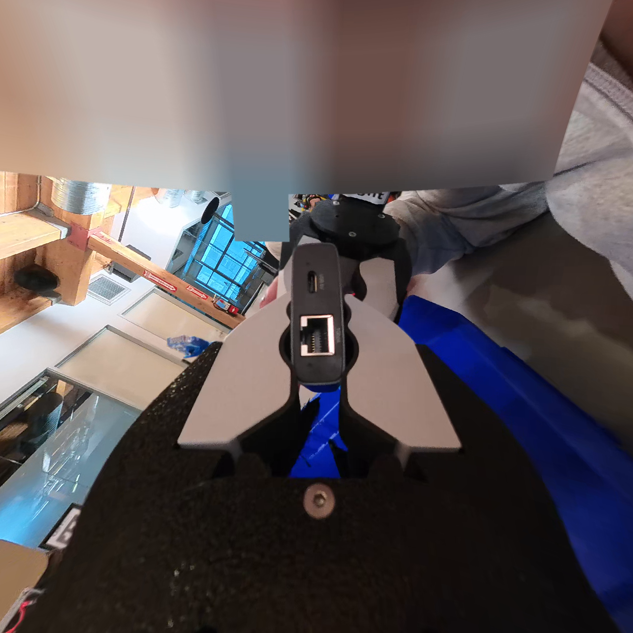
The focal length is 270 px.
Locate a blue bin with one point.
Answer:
[513, 394]

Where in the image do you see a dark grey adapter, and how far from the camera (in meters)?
(316,308), 0.095 meters

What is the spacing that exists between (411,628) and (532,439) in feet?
0.743

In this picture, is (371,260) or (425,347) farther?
(371,260)

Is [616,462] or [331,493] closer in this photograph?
[331,493]

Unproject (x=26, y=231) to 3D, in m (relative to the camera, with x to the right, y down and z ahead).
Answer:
(-3.106, -0.907, 2.848)

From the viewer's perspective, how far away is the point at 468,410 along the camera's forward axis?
0.071m

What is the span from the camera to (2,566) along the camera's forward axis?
0.971m

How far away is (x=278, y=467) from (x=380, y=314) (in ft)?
0.315

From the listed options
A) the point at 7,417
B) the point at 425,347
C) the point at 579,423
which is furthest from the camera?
the point at 7,417

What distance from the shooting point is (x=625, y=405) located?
0.170 meters

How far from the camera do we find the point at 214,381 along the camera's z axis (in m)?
0.079

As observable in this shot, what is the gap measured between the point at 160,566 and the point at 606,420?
0.252 metres

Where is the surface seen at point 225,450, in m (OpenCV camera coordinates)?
(-0.021, 0.031, 0.062)

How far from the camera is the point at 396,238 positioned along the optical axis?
0.704ft

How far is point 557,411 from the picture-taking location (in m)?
0.154

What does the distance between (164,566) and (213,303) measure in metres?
4.031

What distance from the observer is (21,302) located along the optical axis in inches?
137.83

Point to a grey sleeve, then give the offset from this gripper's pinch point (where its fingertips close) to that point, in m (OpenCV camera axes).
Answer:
(479, 219), offset (0.191, -0.104, 0.167)

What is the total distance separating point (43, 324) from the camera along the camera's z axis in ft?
11.713
